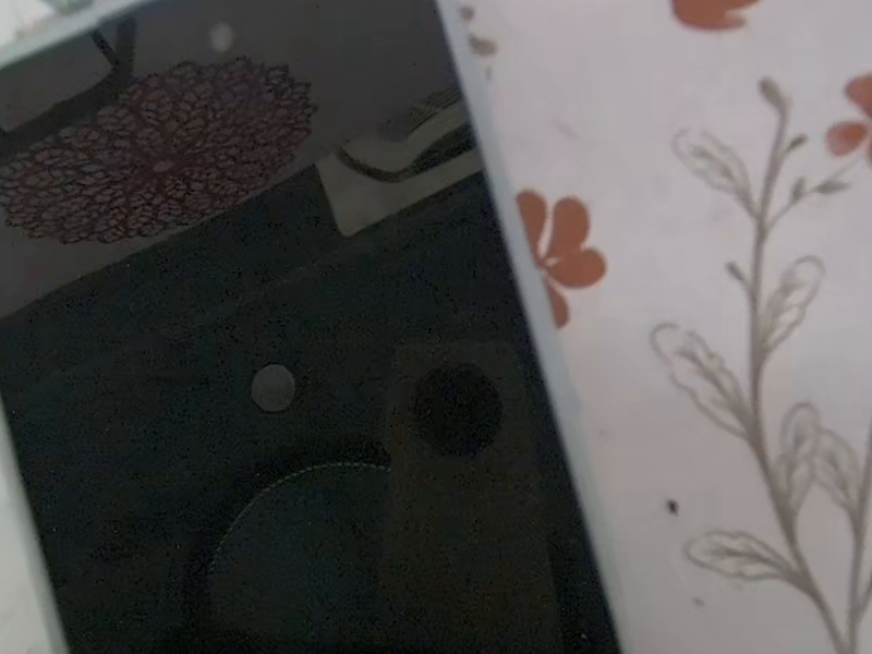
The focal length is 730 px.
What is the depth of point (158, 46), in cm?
10.5
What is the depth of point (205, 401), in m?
0.104
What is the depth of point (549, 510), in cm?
9.8
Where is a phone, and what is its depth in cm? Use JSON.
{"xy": [259, 293], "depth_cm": 10.3}
